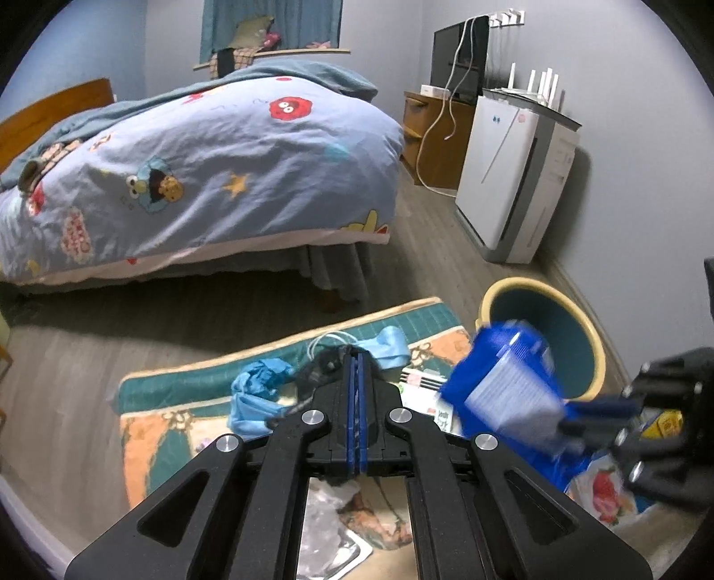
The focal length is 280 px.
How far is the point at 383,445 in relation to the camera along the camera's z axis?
0.070 meters

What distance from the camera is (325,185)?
0.404 metres

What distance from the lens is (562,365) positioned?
42.4 centimetres

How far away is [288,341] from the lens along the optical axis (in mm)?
361

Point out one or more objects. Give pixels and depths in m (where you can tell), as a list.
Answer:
- strawberry-print packet (602,490)
- cartoon duvet (201,178): 0.415 m
- blue face mask (388,345): 0.332 m
- dark scrap (321,370)
- mat (187,428): 0.259 m
- wooden cabinet (437,138): 1.169 m

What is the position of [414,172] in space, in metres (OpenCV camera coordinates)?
(0.312, -0.664, 1.375)

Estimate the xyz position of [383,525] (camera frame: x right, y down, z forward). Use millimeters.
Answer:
(27, 238, 207)

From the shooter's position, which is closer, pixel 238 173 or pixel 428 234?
pixel 238 173

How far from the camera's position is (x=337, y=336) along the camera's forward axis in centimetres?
37.4

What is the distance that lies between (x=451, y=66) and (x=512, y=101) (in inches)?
32.48

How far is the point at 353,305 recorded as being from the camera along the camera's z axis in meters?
0.739

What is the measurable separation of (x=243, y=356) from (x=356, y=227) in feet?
0.856

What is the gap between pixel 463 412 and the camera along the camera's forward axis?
15.0 cm

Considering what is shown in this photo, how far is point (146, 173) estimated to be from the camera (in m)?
0.393

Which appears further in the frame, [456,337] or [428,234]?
[428,234]

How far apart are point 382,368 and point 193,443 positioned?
0.253 m

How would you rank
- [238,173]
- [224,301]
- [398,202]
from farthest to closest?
[398,202]
[224,301]
[238,173]

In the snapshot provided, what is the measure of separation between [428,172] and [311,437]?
4.846 ft
